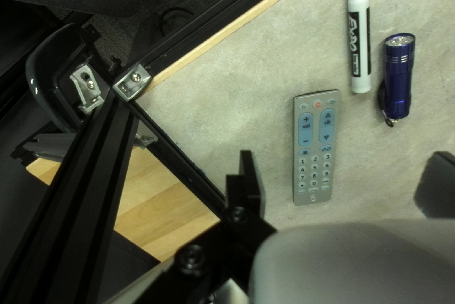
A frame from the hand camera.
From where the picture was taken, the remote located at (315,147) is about 33.5 centimetres away.
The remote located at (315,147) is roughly 4.9 centimetres across.
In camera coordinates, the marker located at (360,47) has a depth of 27.8 centimetres.
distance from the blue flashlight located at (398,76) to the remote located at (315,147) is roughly 10.5 centimetres
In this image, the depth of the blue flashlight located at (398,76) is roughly 29.4 centimetres.
